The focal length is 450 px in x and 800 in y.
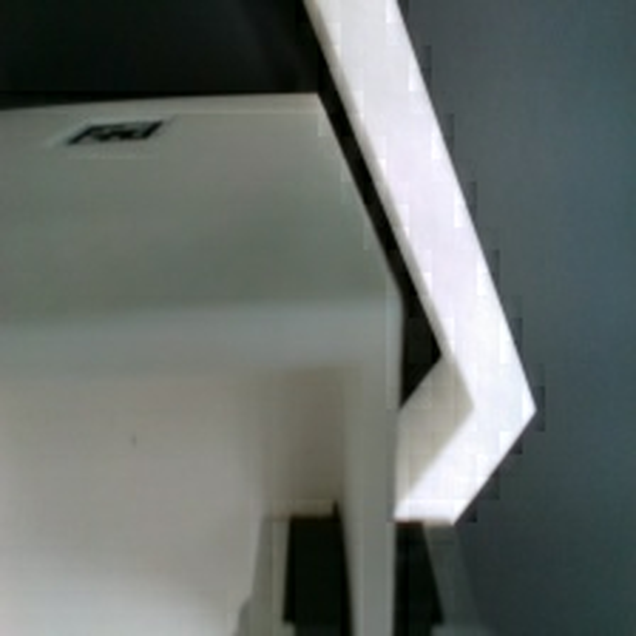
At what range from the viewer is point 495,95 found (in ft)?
0.60

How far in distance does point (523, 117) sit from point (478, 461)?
82 millimetres

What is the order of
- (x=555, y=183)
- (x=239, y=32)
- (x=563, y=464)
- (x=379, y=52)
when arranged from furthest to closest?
(x=563, y=464) → (x=555, y=183) → (x=239, y=32) → (x=379, y=52)

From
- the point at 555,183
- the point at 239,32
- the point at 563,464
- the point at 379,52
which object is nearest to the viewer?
the point at 379,52

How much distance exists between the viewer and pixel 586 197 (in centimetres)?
19.8

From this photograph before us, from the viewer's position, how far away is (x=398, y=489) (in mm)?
179

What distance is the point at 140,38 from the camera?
0.511 feet

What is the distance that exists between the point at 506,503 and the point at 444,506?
61mm

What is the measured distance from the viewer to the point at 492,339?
0.17 m

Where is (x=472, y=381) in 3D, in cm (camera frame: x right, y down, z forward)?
(5.7, 1.5, 17.1)

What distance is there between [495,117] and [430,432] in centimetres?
7.7

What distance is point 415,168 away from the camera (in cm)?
15.0

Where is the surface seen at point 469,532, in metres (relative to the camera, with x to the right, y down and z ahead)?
(0.073, 0.061, 0.222)

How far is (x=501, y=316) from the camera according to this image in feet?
0.55

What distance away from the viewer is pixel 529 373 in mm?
210

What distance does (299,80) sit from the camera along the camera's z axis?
0.551ft

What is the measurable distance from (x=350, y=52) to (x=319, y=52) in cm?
3.0

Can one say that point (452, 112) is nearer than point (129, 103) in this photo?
No

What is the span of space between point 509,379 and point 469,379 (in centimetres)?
1.7

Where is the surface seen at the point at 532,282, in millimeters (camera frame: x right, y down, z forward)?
(94, -8, 201)

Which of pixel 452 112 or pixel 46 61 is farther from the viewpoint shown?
pixel 452 112

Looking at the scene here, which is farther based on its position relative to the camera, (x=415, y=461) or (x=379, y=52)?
(x=415, y=461)

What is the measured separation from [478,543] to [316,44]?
0.16 m
